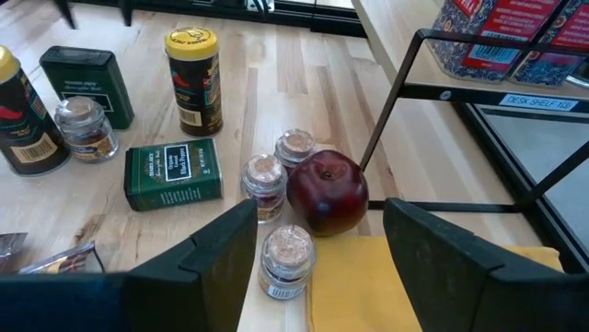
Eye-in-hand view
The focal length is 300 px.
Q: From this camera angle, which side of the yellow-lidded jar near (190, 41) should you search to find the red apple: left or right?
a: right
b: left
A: a: right
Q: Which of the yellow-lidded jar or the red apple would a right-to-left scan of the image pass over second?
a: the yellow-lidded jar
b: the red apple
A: a: the yellow-lidded jar
